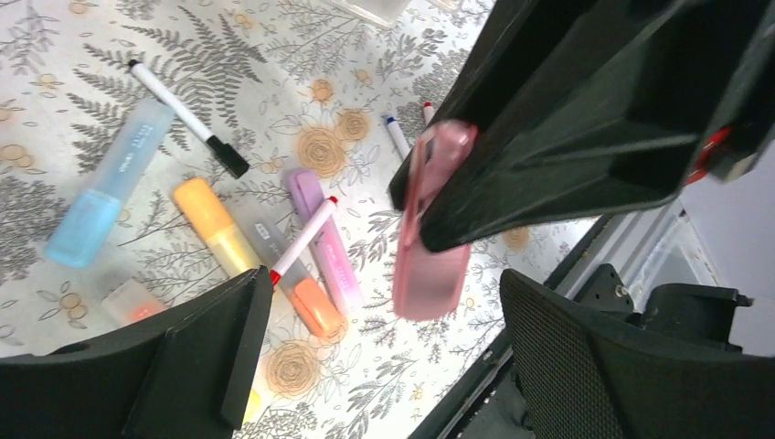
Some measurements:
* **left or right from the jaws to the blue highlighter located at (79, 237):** Left.
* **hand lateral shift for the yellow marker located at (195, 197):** Left by 5 inches.
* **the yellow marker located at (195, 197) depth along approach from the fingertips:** 4 inches.
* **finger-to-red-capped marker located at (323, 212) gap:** 6 inches.
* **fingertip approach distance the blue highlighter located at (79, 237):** 2 inches.
